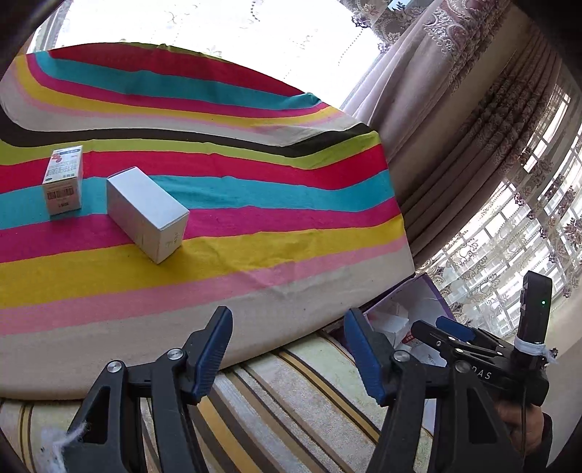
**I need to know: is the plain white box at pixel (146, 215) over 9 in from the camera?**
no

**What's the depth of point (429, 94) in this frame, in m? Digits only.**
0.361

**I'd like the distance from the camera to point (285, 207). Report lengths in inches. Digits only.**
12.4

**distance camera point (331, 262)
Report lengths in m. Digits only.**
0.285

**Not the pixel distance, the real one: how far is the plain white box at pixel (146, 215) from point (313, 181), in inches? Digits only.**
13.8

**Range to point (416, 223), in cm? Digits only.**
91.6

